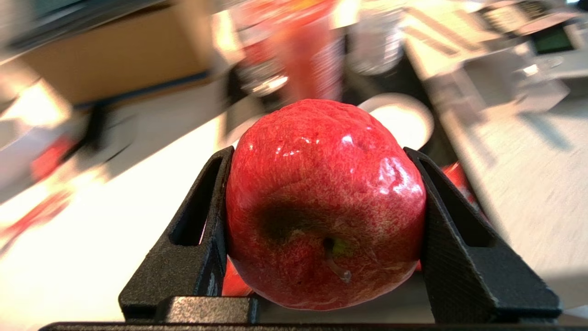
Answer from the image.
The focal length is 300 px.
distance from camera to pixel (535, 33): 412 mm.
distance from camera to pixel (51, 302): 380 mm.
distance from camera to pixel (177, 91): 584 mm.
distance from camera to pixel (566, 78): 379 mm.
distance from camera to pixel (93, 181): 489 mm.
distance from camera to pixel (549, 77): 381 mm.
